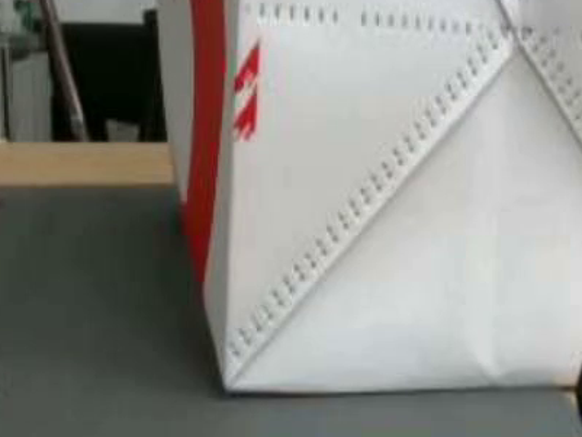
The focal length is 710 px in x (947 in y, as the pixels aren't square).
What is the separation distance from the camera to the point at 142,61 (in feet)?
9.118

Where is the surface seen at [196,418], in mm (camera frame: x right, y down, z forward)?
(-31, 49, 227)

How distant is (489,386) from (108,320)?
0.521 feet

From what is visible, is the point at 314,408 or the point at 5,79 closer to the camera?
the point at 314,408

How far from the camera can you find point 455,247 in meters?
0.246

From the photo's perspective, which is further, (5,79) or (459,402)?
(5,79)

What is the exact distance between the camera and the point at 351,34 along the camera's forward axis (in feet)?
0.751

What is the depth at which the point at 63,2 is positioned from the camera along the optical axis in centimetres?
279.1

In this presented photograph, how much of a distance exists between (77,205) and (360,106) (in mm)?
324

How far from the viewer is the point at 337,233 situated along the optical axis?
0.776ft

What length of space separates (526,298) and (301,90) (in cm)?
9.7

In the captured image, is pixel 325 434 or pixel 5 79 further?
pixel 5 79

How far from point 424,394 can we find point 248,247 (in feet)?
0.249

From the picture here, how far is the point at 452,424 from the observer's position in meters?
0.233

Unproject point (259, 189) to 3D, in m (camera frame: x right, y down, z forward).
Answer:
(-0.011, -0.006, 0.228)

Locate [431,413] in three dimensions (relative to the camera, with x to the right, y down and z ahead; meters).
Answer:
(0.047, 0.049, 0.239)

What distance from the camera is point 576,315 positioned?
0.258 metres

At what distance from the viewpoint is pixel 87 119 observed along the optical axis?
280.7 centimetres

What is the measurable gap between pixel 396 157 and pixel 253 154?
0.156 feet

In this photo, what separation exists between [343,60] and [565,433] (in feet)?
0.373

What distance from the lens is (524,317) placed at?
0.254m
